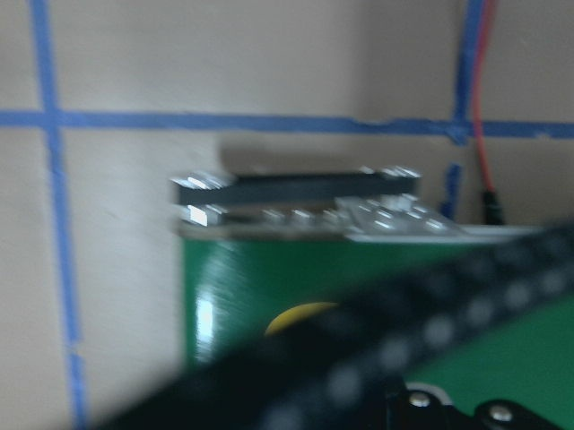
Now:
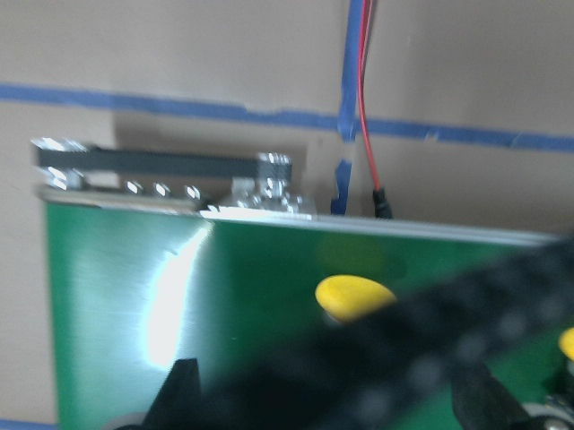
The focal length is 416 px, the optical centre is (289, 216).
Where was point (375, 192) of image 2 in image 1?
[486, 194]
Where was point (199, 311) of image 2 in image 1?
hidden
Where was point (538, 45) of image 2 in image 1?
out of view
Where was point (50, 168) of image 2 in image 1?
[190, 206]
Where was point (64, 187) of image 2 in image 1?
[203, 223]
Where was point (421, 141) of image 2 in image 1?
[535, 141]
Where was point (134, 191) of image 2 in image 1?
[276, 220]
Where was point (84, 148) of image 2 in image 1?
[224, 181]
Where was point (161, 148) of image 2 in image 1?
[268, 165]
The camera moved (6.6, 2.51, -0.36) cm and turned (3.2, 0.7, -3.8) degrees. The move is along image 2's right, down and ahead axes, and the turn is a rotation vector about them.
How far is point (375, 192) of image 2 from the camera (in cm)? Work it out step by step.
Same point in image 1: (486, 194)
Lens distortion: small
Without the rotation = (486, 194) rotated by (-3.2, -0.7, 3.8) degrees = (480, 230)
Disparity in x = 480 - 375 = 105 px
Pixels from centre = 480 - 289 = 191 px
Depth = (focal length × move right - pixels from centre × move ahead) / disparity = (416 × 6.6 - 191 × (-0.36)) / 105 = (2745.6 - (-68.76)) / 105 = 2814.36 / 105 = 26.8 cm
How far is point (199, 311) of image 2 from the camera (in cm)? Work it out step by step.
Same point in image 1: hidden, so can't triangulate
Depth by eye ≈ 21.0 cm
